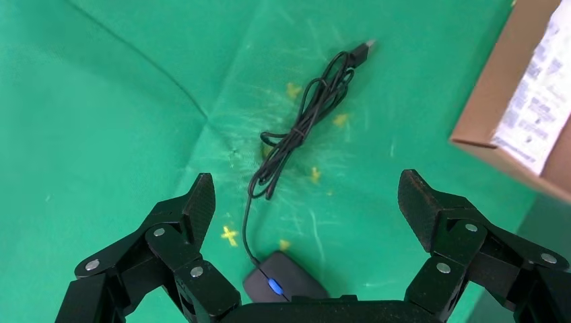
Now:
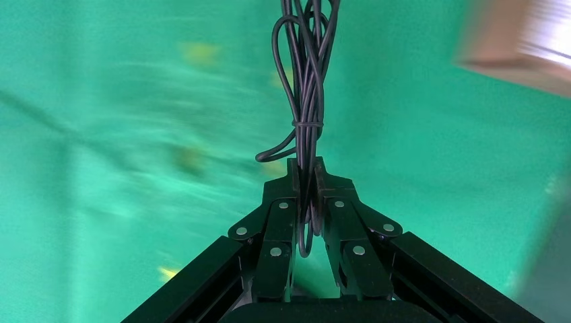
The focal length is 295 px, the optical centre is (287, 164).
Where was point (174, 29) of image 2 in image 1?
[284, 73]
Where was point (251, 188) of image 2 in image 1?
[297, 184]
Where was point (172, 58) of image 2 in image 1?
[278, 89]
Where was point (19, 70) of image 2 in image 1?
[195, 75]
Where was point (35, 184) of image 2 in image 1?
[174, 143]
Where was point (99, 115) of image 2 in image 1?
[226, 111]
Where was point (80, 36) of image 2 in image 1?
[233, 64]
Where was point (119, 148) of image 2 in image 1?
[229, 134]
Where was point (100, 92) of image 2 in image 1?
[232, 98]
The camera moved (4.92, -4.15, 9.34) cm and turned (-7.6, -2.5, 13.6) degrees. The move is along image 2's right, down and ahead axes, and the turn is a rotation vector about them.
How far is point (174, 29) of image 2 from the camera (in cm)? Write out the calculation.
Same point in image 1: (284, 73)
Lens distortion: small
With the camera's turn undone = (284, 73) rotated by (7.6, 2.5, -13.6) degrees = (270, 30)
Disparity in x = 270 - 174 = 96 px
Pixels from centre = 270 - 287 = -17 px
Depth = (focal length * move right - pixels from centre * move ahead) / disparity = (295 * 4.92 - (-17) * 9.34) / 96 = (1451.4 - (-158.78)) / 96 = 1610.18 / 96 = 16.8 cm
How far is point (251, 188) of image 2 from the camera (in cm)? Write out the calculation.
Same point in image 1: (297, 184)
Lens distortion: small
With the camera's turn undone = (297, 184) rotated by (7.6, 2.5, -13.6) degrees = (310, 141)
Disparity in x = 310 - 251 = 59 px
Pixels from centre = 310 - 287 = 23 px
Depth = (focal length * move right - pixels from centre * move ahead) / disparity = (295 * 4.92 - 23 * 9.34) / 59 = (1451.4 - 214.82) / 59 = 1236.58 / 59 = 21.0 cm
